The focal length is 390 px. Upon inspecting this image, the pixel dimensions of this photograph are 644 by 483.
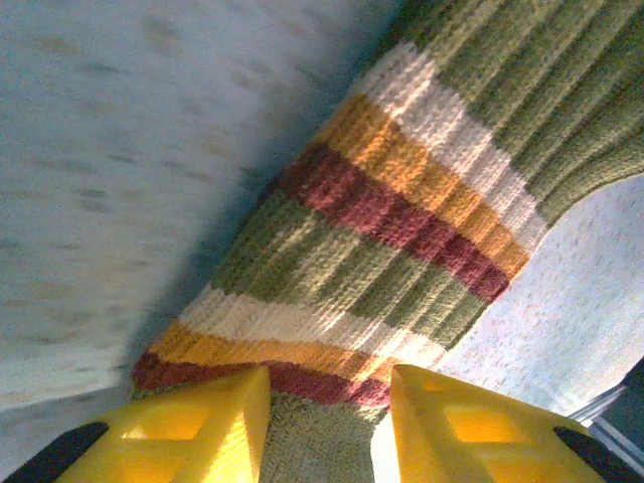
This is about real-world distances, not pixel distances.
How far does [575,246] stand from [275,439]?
0.465ft

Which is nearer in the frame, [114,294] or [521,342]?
[114,294]

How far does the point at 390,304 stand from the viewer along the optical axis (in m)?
0.092

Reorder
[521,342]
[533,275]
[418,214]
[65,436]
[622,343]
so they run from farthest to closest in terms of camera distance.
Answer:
[622,343], [521,342], [533,275], [418,214], [65,436]

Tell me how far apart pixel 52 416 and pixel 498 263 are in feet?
0.356

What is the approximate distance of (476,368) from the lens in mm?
179

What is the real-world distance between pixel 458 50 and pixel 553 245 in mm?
110

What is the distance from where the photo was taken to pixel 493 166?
0.087m

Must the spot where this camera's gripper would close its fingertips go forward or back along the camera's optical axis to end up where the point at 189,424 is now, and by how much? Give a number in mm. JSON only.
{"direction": "back", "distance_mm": 21}

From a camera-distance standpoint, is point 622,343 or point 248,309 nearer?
point 248,309

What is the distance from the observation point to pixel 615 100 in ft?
0.311

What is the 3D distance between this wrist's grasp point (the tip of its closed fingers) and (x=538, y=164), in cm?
7.4

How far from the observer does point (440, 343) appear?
114mm

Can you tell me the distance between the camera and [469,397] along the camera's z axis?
7.2cm

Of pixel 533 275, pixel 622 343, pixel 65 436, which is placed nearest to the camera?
pixel 65 436

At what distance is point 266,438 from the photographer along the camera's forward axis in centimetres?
9.7

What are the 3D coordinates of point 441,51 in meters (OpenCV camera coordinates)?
(0.020, -0.032, 0.066)

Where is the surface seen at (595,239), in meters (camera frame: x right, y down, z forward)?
(0.120, 0.000, 0.170)

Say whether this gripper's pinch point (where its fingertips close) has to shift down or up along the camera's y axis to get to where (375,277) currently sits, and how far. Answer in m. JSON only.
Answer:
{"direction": "up", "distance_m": 0.026}

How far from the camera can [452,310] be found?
10.7 cm

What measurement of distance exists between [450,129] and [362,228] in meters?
0.025

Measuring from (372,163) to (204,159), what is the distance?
29 mm

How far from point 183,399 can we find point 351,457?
6.1 centimetres

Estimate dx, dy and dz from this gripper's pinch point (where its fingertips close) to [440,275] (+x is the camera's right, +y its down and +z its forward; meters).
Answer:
(0.028, -0.026, 0.003)

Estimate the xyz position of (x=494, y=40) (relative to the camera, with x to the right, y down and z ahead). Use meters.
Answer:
(0.031, -0.036, 0.070)

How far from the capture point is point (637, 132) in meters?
0.101
